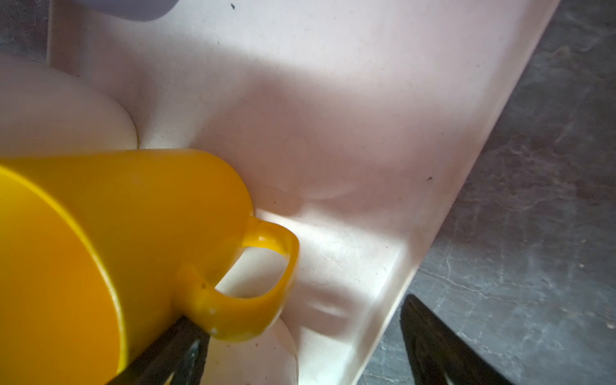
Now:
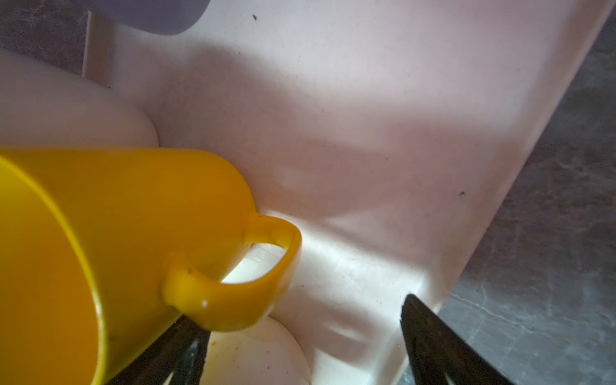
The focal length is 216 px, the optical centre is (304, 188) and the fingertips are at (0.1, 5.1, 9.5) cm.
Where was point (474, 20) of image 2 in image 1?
[440, 18]
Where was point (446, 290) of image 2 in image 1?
[415, 265]
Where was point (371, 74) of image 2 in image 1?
[347, 66]
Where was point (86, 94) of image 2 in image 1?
[57, 84]
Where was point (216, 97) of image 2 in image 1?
[195, 87]
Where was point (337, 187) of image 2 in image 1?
[319, 175]
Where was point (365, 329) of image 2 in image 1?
[346, 305]
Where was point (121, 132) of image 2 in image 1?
[97, 124]
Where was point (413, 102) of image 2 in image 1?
[386, 94]
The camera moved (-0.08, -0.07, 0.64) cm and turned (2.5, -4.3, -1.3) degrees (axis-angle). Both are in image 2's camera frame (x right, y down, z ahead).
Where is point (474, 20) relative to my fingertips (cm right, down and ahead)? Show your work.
Same point in image 1: (440, 18)
Lens distortion: small
Without the rotation = (440, 18) rotated by (-2.5, 4.3, 1.3) degrees = (463, 28)
Parallax in x = 463 − 474 = -11 px
Pixels from centre = 463 − 304 = 159 px
Depth = (focal length × move right − pixels from centre × move ahead) / parallax = (216 × (-0.08) − 159 × 0.64) / (-11) = (-17.28 − 101.76) / (-11) = -119.04 / (-11) = 10.8 cm
Right of the camera ≈ 8.5 cm
Down from the camera ≈ -7.8 cm
From the fingertips = (right, down, depth) − fingertips = (8.5, -7.8, 10.8) − (0.1, 5.1, 9.5) = (8.4, -12.9, 1.3) cm
If I closed now, would that point be between the fingertips? no
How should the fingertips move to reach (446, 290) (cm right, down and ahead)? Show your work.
Same point in image 1: (415, 265)
Lens distortion: small
Without the rotation = (415, 265) rotated by (-2.5, 4.3, 1.3) degrees = (437, 282)
Parallax in x = 437 − 446 = -9 px, too small to triangulate
Depth by eye ≈ 11.8 cm
Right of the camera ≈ 7.8 cm
Down from the camera ≈ 5.2 cm
From the fingertips = (right, down, depth) − fingertips = (7.8, 5.2, 11.8) − (0.1, 5.1, 9.5) = (7.7, 0.1, 2.3) cm
If I closed now, would that point be between the fingertips? no
